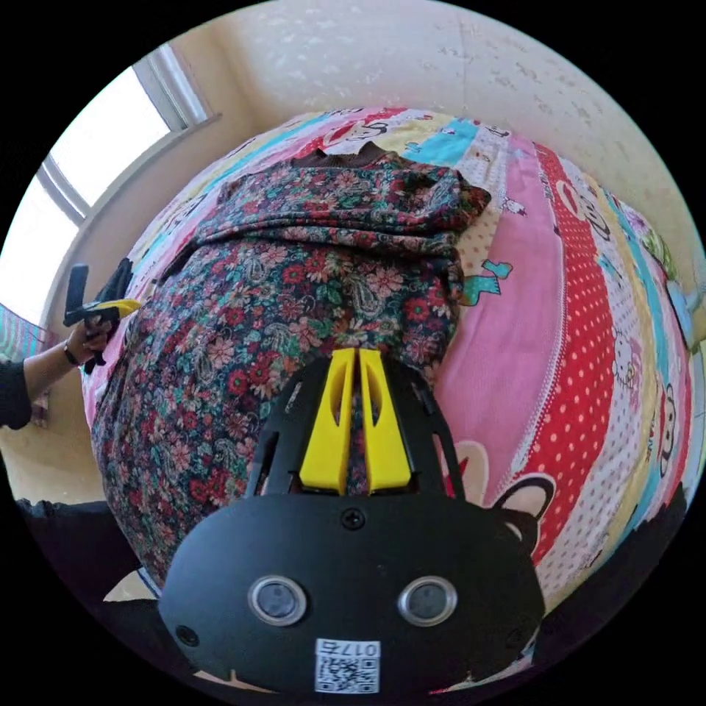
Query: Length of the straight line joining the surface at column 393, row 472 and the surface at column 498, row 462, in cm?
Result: It comes to 13.3 cm.
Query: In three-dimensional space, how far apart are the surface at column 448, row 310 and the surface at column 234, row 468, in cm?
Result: About 23.3 cm apart.
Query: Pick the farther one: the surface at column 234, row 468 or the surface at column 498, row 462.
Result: The surface at column 234, row 468 is deeper.
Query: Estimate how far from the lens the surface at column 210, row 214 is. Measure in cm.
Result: It's roughly 26.3 cm from the lens.
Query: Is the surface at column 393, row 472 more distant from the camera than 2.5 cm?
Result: Yes.
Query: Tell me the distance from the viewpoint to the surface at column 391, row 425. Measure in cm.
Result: Roughly 7.6 cm from the viewpoint.
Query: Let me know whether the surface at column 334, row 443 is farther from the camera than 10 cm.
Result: No.
